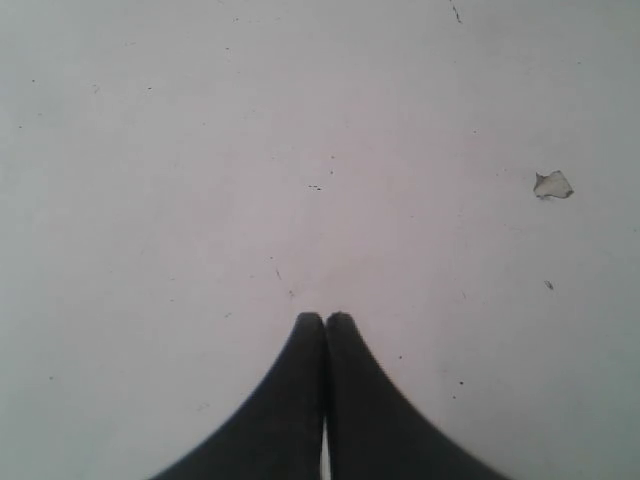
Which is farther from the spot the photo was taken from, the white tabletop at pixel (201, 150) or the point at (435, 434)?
The white tabletop at pixel (201, 150)
